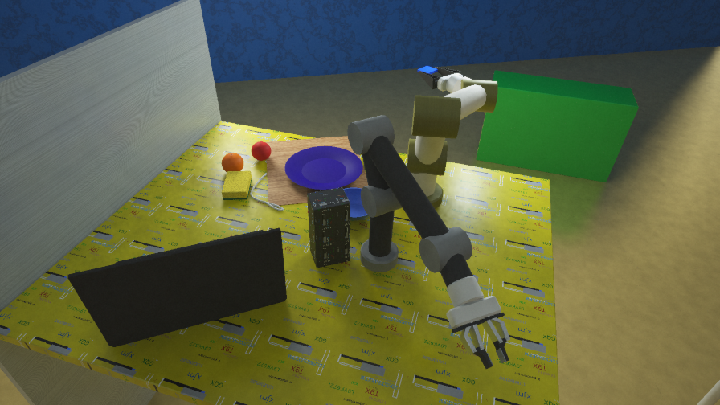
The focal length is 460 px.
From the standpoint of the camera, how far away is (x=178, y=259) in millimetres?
815

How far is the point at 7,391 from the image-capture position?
1.599 meters

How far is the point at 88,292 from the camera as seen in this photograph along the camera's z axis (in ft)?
2.599

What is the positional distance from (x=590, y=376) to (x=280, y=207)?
4.329 feet

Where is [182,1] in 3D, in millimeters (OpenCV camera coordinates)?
(-526, -595, 1354)

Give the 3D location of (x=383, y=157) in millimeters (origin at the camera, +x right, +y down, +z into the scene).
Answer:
(48, -92, 930)

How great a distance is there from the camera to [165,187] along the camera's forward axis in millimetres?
1333

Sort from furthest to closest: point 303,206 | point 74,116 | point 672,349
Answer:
point 672,349 > point 303,206 > point 74,116

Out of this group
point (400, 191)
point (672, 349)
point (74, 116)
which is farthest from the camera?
point (672, 349)

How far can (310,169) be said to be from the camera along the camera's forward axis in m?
1.412

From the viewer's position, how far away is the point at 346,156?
1462mm

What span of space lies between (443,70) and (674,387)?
1.423m

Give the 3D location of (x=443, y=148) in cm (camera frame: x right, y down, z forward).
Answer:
(21.6, -14.1, 119.1)

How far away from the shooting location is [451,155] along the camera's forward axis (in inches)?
113.81

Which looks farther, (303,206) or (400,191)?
(303,206)

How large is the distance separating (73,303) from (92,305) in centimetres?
23.5

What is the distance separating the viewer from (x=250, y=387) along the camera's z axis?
853 millimetres

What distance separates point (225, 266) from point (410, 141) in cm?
58.5

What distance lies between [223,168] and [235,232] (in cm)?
26.9

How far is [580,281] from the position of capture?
2.073 m

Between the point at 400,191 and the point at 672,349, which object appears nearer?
the point at 400,191

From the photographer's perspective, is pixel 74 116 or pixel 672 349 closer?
pixel 74 116

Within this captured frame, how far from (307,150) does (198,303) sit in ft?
2.263
